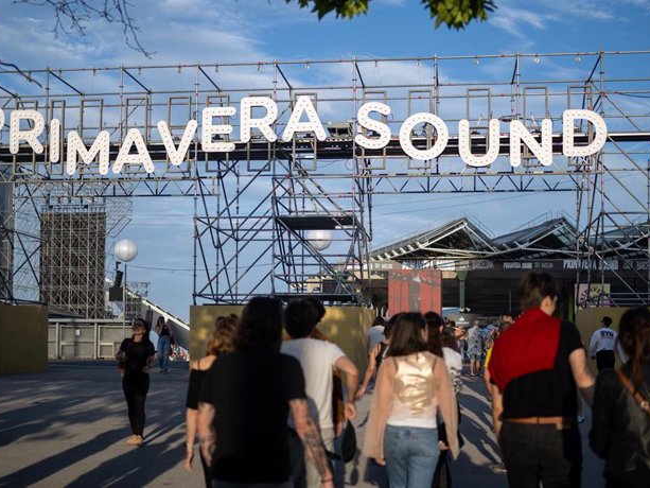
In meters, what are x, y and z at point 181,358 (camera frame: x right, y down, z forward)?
(-6.88, 5.48, 45.63)

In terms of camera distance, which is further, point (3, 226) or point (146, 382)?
point (3, 226)

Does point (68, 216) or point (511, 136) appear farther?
point (68, 216)

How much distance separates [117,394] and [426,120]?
969 centimetres

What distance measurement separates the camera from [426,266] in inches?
1956

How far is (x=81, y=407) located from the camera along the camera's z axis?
16278 millimetres

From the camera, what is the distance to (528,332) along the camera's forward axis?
5804 millimetres

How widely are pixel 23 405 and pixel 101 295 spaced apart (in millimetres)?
32096

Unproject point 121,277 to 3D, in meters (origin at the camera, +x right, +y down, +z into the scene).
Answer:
(-6.77, 1.11, 31.57)

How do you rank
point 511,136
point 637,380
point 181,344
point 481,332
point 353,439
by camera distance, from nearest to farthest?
point 637,380, point 353,439, point 511,136, point 481,332, point 181,344

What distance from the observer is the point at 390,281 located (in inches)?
1433

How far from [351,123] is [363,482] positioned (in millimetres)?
15252

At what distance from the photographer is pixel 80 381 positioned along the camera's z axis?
22468mm

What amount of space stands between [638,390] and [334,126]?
19.2 meters

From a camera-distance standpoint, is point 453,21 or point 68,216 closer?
point 453,21

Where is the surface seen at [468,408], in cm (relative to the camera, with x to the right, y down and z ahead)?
(253, 291, 1682)

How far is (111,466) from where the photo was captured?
1047 cm

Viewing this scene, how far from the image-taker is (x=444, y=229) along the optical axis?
49147 mm

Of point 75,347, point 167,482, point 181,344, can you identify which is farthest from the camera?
point 181,344

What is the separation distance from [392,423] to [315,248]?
20.9 meters

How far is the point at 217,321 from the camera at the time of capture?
25.8 feet

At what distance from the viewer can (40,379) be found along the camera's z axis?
23.0 meters

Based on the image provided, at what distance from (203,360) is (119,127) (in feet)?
61.2
